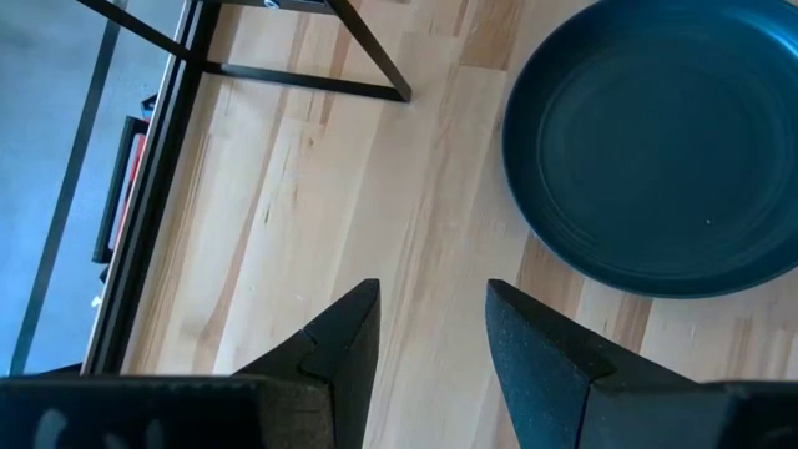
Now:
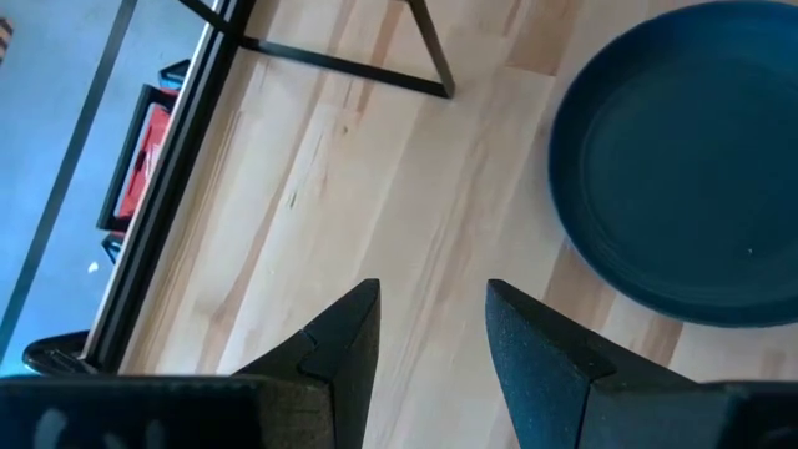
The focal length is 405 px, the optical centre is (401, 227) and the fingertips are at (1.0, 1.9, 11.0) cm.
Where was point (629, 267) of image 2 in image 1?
[595, 251]
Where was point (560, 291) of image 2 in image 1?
[531, 281]
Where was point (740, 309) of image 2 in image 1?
[705, 280]
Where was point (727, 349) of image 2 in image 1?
[697, 320]
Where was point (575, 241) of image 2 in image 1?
[538, 231]
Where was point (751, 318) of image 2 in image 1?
[716, 287]
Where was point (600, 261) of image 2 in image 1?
[566, 248]
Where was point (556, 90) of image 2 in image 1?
[508, 82]
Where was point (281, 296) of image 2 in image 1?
[263, 311]
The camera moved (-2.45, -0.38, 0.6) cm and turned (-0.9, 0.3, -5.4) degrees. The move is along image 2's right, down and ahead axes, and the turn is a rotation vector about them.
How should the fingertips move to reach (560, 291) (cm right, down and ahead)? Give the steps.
Match in image 1: (531, 281)
Lens distortion: small
With the camera's turn undone = (531, 281) rotated by (0.9, -0.3, 5.4) degrees = (523, 286)
Disparity in x = 523 − 560 = -37 px
Pixels from centre = 523 − 401 = 122 px
Depth = (focal length × move right − pixels from centre × move ahead) ÷ disparity = (405 × (-2.45) − 122 × 0.6) ÷ (-37) = (-992.25 − 73.2) ÷ (-37) = -1065.45 ÷ (-37) = 28.8 cm
Right of the camera = (x − centre x) × depth ÷ focal length = (560 − 401) × 28.8 ÷ 405 = 11.3 cm
Down from the camera = (y − centre y) × depth ÷ focal length = (291 − 227) × 28.8 ÷ 405 = 4.6 cm
Offset = (right, down, depth) − fingertips = (11.3, 4.6, 28.8) − (1.0, 1.9, 11.0) = (10.3, 2.7, 17.8) cm
Between the fingers? no
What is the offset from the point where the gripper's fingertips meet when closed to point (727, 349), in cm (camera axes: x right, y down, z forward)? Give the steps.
Match in image 1: (697, 320)
Lens distortion: small
With the camera's turn undone = (697, 320) rotated by (0.9, -0.3, 5.4) degrees = (683, 340)
Disparity in x = 683 − 727 = -44 px
Pixels from centre = 683 − 401 = 282 px
Depth = (focal length × move right − pixels from centre × move ahead) ÷ disparity = (405 × (-2.45) − 282 × 0.6) ÷ (-44) = (-992.25 − 169.2) ÷ (-44) = -1161.45 ÷ (-44) = 26.4 cm
Right of the camera ≈ 21.5 cm
Down from the camera ≈ 8.1 cm
Offset = (right, down, depth) − fingertips = (21.5, 8.1, 26.4) − (1.0, 1.9, 11.0) = (20.5, 6.2, 15.4) cm
Between the fingers? no
